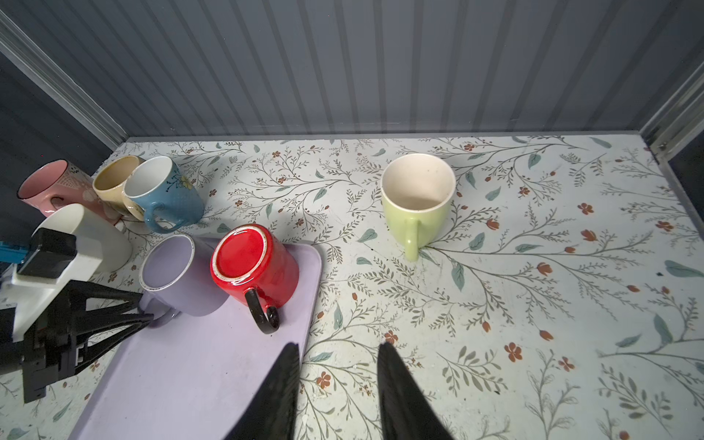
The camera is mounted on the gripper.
Which object has less sideways clearance from the picture's left border, the red mug @ (252, 263) or the green mug @ (417, 198)?
Answer: the red mug
Which direction, left or right, is a sideways-moving arm going if it passes over the green mug @ (417, 198) before the red mug @ (252, 263)?
Answer: left
